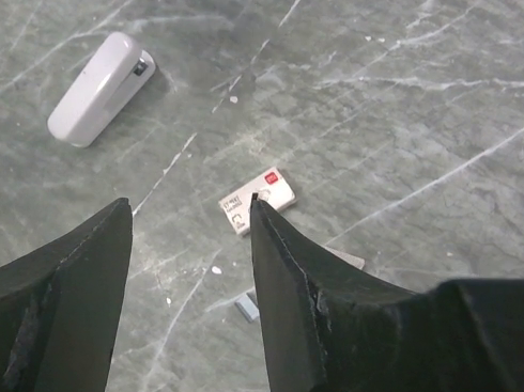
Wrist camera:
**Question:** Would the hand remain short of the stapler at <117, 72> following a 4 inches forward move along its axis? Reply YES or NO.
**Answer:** YES

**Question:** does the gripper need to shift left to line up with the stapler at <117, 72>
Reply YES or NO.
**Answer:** YES

